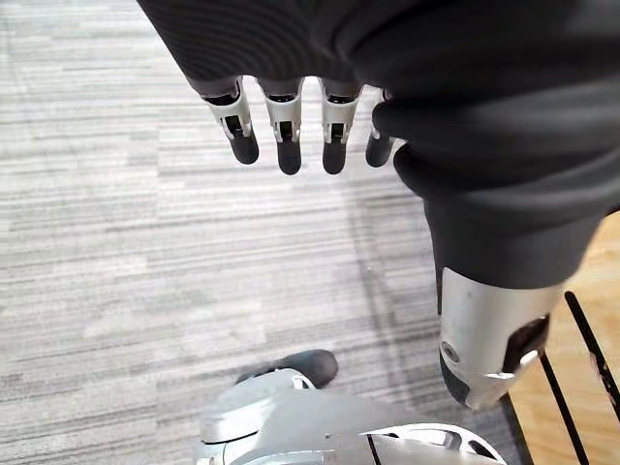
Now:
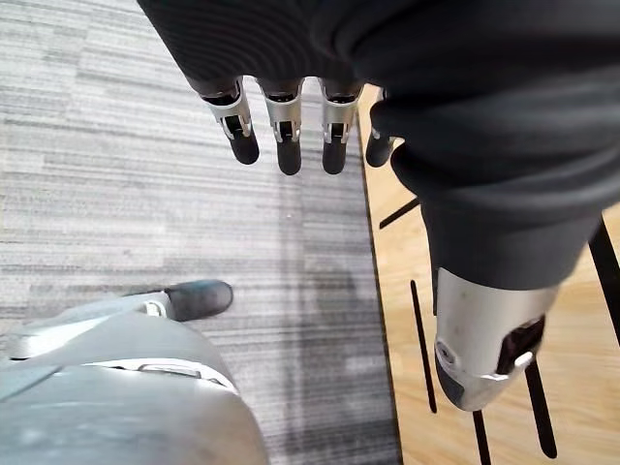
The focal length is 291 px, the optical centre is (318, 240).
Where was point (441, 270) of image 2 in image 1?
on the gripper
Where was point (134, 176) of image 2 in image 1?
[224, 259]
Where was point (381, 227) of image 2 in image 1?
hidden
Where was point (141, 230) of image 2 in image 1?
[241, 309]
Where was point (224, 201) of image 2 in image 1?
[307, 266]
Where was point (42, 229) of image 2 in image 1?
[156, 325]
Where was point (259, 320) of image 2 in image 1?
[365, 382]
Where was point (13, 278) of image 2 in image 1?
[140, 378]
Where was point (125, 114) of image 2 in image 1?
[206, 202]
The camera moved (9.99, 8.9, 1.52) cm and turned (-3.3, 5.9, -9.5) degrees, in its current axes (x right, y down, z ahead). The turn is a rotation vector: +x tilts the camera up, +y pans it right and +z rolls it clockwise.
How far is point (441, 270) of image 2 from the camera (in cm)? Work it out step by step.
Same point in image 1: it moves with the camera, so can't triangulate
Depth by eye ~ 7.2 cm
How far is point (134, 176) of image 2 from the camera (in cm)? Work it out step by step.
Same point in image 1: (224, 259)
Lens distortion: small
With the camera's turn undone = (224, 259) rotated by (3.3, -5.9, 9.5) degrees = (189, 224)
Parallax in x = 189 - 134 = 55 px
Pixels from centre = 189 - 318 = -129 px
Depth = (focal length * move right - pixels from centre * move ahead) / parallax = (291 * 9.99 - (-129) * 1.52) / 55 = (2907.09 - (-196.08)) / 55 = 3103.17 / 55 = 56.4 cm
